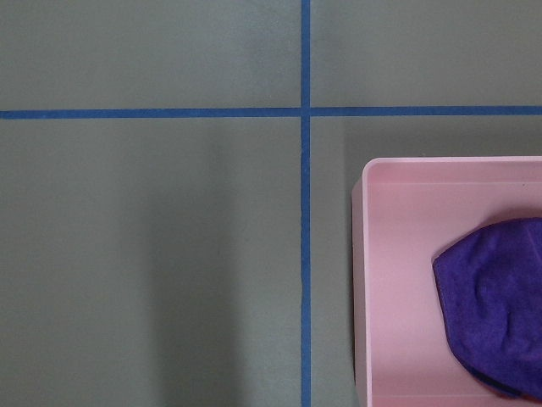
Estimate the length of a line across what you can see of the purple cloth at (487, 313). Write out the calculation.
Actual span ≈ 16.1 cm
Edge pixels: (487, 226), (487, 384)
Apparent span = 384 − 226 = 158 px
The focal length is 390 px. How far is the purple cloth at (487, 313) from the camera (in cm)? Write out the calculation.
Depth = focal length × actual span ÷ apparent span = 390 × 16.1 ÷ 158 = 39.7 cm
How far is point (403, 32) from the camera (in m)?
0.43
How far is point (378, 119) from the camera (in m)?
0.43
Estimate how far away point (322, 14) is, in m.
0.43
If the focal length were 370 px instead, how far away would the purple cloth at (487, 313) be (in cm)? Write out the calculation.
Depth = focal length × actual span ÷ apparent span = 370 × 16.1 ÷ 158 = 37.7 cm
